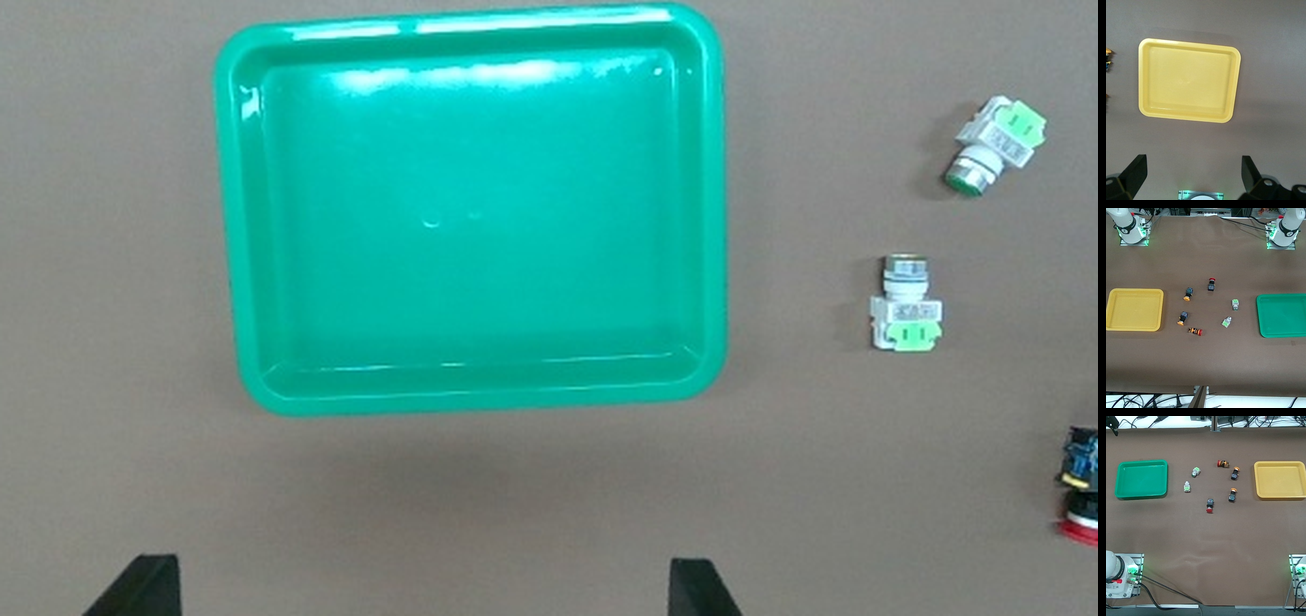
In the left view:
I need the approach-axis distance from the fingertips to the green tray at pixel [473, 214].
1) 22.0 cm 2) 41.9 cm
2
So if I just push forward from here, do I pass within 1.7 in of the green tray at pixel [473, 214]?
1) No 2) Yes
1
